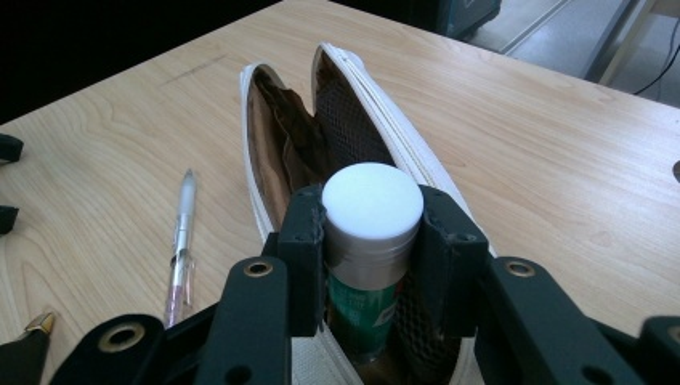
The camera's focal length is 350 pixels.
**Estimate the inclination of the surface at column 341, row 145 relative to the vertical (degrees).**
Approximately 15°.

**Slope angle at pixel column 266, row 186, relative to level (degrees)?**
Approximately 55°.

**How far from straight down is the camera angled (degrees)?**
Approximately 41°.

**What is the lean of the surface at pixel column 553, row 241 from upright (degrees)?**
Approximately 90°.

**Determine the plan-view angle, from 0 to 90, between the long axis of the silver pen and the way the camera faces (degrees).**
Approximately 8°.

